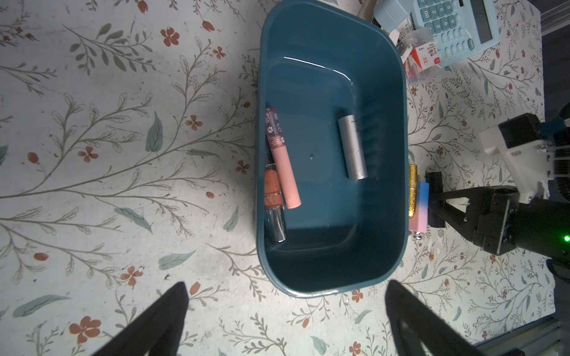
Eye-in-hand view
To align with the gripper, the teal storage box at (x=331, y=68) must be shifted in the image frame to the left.
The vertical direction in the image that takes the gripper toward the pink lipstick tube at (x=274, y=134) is up.
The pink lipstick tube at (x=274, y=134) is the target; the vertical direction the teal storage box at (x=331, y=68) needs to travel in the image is down.
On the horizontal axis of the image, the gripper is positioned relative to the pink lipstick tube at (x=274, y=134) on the right.
